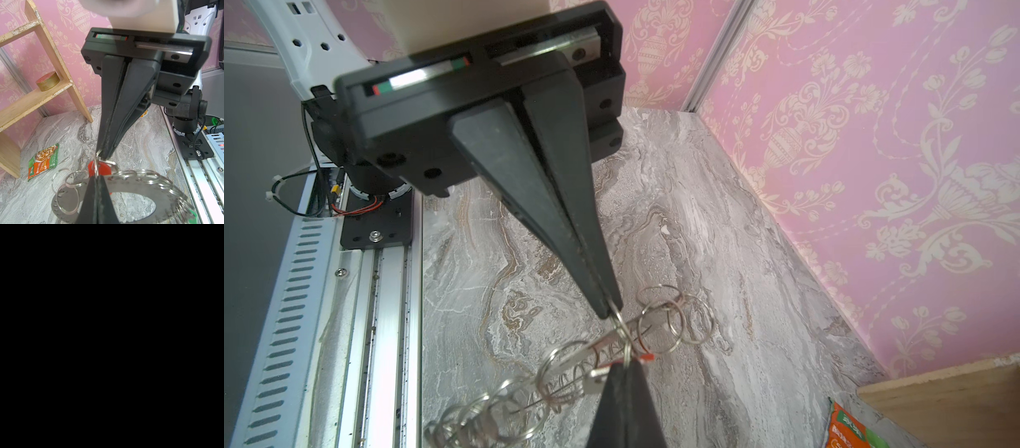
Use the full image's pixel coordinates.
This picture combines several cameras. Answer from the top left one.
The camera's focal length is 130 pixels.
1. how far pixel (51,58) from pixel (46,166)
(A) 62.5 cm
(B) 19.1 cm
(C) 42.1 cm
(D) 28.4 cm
(C) 42.1 cm
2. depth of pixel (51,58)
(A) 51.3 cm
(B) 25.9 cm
(A) 51.3 cm
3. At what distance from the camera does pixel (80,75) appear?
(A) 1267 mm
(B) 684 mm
(B) 684 mm
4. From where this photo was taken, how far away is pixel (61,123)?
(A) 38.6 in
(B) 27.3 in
(B) 27.3 in
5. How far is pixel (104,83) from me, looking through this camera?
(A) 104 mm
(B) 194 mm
(A) 104 mm
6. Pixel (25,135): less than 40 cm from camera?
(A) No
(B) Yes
(A) No
